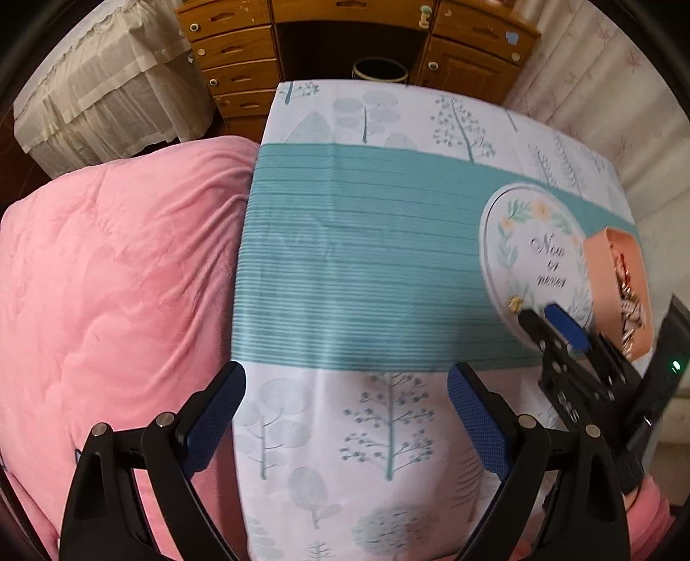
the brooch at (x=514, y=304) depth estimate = 22.7 cm
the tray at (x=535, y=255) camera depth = 23.8 cm
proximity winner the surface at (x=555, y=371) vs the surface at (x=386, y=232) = the surface at (x=555, y=371)
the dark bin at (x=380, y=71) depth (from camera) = 85.0 cm
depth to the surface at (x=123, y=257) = 36.0 cm
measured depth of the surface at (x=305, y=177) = 24.8 cm
